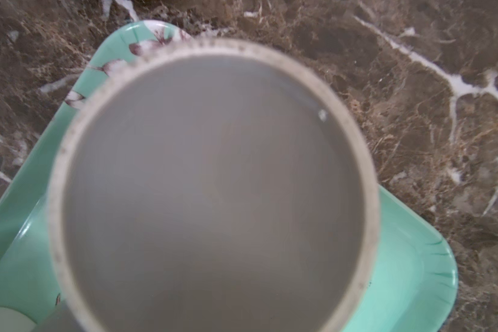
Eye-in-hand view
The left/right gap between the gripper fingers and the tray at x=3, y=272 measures 0.19 m left.
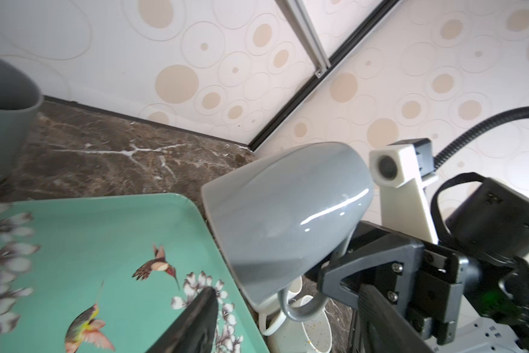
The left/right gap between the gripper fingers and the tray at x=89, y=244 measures 0.26 m left.
